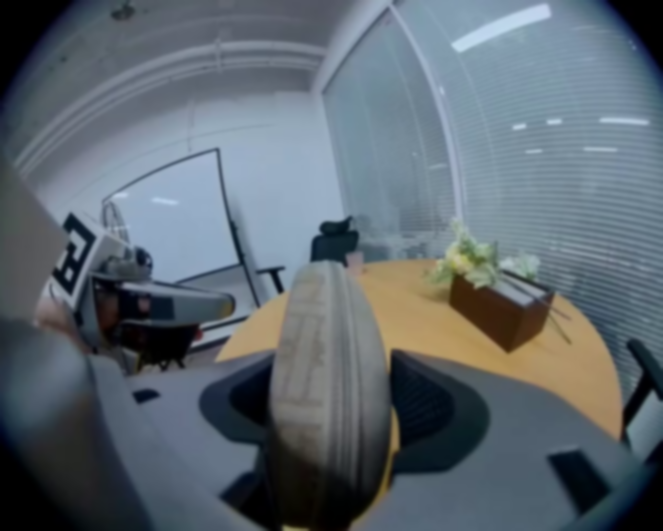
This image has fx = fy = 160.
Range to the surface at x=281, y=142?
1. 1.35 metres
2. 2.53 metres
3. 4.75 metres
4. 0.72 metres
1
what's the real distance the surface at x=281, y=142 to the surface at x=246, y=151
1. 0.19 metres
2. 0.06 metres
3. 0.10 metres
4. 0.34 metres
4
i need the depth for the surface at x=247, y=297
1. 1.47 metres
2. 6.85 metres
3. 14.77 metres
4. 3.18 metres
1
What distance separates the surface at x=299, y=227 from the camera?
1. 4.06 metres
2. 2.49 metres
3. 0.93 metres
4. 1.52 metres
4
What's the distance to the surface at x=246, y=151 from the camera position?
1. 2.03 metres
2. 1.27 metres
2
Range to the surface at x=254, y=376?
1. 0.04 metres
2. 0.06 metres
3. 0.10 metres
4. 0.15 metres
2
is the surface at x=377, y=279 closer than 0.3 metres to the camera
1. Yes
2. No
2
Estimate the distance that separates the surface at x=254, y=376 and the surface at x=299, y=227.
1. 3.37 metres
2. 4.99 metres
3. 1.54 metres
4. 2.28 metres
3
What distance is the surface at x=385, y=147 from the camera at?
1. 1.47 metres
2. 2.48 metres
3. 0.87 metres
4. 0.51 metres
3
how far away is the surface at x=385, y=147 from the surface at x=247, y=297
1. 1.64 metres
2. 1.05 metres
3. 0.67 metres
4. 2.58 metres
1
